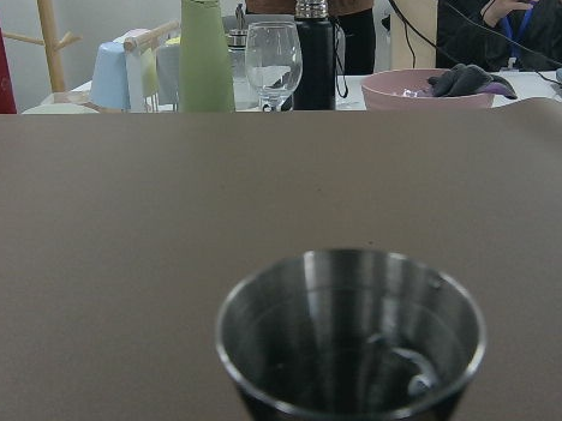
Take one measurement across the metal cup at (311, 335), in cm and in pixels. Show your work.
Physical span: about 4.7 cm
Opposite edges: (216, 335), (484, 335)
Apparent span = 484 - 216 = 268 px
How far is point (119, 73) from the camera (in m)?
0.787
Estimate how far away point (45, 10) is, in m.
1.000
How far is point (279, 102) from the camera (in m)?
0.741
